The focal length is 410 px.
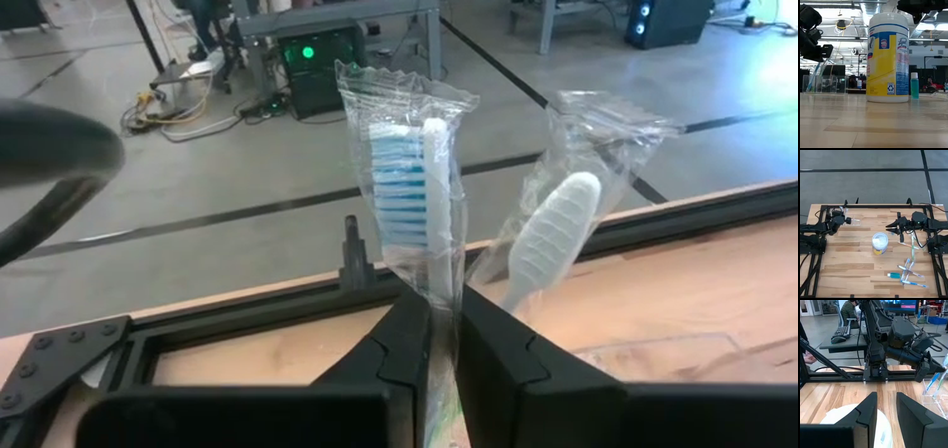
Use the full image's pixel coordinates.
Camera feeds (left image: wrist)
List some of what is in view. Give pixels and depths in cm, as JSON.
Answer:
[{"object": "wrapped toothbrush", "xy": [408, 187], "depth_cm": 7.9}]

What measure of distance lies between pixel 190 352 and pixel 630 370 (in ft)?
0.93

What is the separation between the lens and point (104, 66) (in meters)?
3.83

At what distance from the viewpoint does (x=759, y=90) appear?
91.08 inches

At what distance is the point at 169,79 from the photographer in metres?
3.17

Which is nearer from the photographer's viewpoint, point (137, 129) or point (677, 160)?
point (677, 160)

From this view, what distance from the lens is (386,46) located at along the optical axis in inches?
124.19

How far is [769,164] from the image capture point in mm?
1766

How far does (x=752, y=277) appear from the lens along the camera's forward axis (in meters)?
0.28

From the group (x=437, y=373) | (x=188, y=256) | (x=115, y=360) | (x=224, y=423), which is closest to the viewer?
(x=224, y=423)

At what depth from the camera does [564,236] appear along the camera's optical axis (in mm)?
93

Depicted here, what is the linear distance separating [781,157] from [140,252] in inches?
112.89

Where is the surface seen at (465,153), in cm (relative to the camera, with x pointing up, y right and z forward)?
(36.8, 34.6, 212.9)

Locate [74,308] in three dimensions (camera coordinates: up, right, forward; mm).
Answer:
(-319, -1226, 1537)

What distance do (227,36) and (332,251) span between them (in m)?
2.40

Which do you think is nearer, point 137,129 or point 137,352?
point 137,352

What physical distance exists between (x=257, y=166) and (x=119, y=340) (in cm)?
211.2

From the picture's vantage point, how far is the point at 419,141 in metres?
0.08
